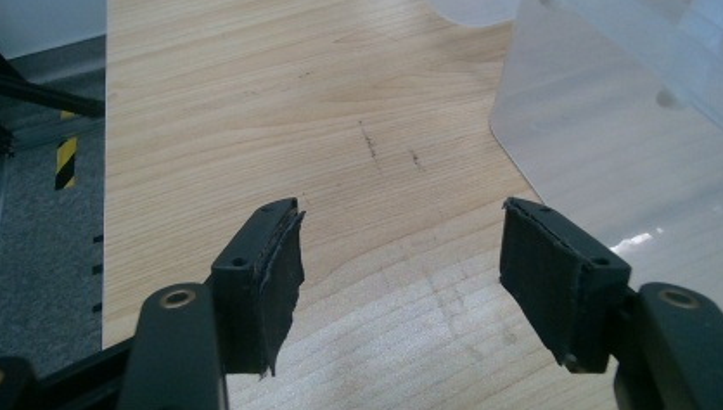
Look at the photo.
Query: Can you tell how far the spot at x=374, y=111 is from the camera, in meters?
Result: Around 0.229m.
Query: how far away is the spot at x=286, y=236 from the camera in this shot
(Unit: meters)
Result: The spot at x=286, y=236 sits about 0.088m away.
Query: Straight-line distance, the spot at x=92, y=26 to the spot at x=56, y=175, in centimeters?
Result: approx 51.1cm
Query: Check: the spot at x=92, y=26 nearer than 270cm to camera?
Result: yes
